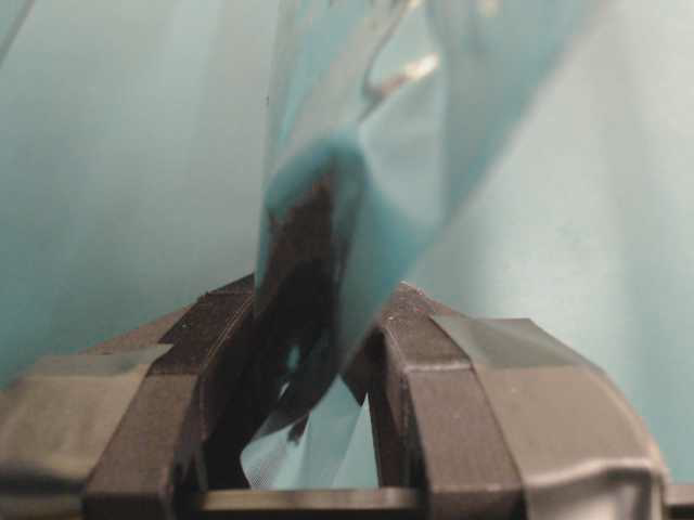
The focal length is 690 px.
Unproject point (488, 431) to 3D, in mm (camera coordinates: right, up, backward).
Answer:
(16, -18, -72)

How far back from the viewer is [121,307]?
164 millimetres

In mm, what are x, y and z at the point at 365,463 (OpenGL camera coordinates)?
(8, -52, -174)

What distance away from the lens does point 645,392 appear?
16.5 centimetres

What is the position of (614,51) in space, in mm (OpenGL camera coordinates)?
(90, 66, -222)

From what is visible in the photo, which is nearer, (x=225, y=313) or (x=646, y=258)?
(x=225, y=313)

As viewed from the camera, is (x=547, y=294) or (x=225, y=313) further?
(x=547, y=294)

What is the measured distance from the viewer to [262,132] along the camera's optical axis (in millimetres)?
195

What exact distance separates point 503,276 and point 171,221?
0.087m

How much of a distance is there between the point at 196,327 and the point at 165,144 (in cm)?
10.0

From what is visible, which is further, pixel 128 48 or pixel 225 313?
pixel 128 48

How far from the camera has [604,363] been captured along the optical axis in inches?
6.76

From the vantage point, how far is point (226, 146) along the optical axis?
0.191m

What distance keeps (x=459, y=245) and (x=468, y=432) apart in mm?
122

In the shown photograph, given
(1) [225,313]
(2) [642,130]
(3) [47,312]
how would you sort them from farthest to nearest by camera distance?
(2) [642,130], (3) [47,312], (1) [225,313]

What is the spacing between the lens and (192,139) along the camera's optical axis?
0.190 meters

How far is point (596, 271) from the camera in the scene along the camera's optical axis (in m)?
0.181

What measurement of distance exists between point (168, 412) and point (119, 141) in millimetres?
127

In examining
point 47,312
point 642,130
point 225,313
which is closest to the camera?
point 225,313

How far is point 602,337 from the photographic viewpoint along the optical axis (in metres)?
0.171

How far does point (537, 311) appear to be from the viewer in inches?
6.97

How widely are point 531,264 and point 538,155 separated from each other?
0.035 meters

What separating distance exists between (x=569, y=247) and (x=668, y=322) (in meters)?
0.031
